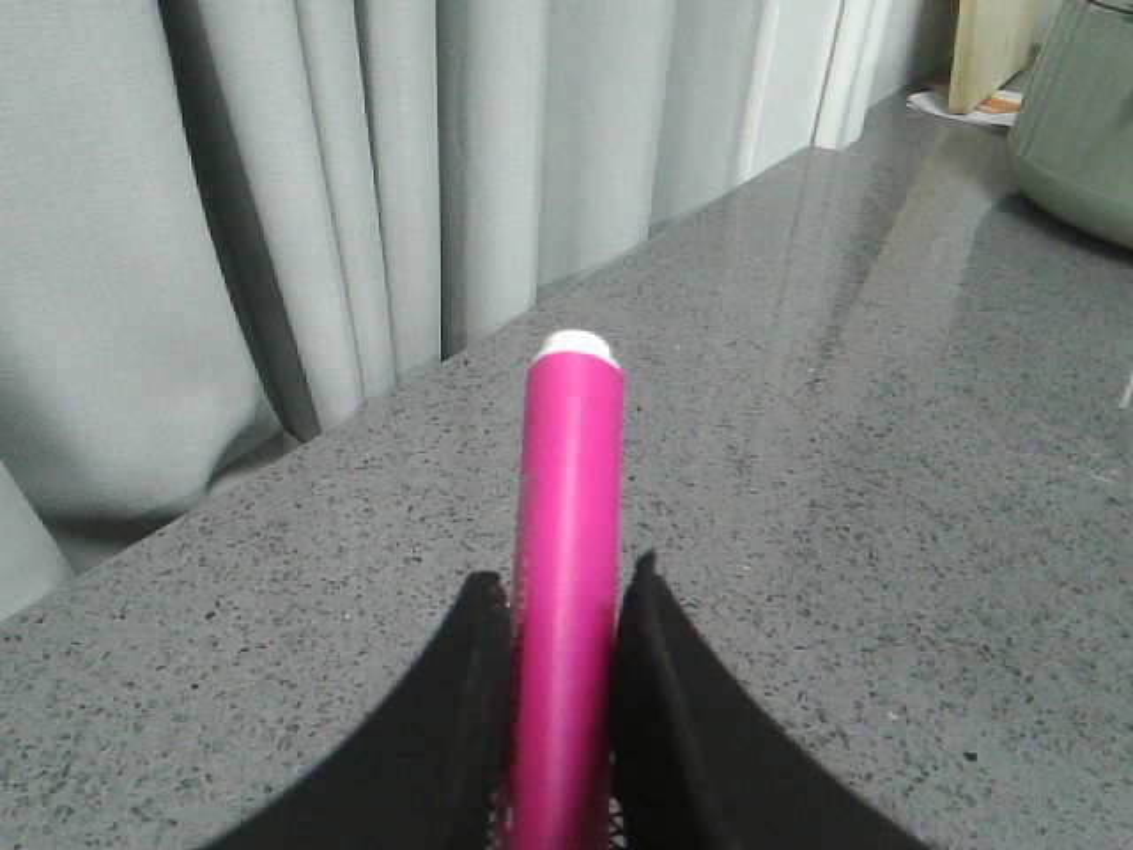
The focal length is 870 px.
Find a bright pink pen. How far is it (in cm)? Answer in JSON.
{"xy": [563, 597], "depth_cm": 10.4}
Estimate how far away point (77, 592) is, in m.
0.277
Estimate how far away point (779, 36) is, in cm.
56.8
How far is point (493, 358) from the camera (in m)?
0.404
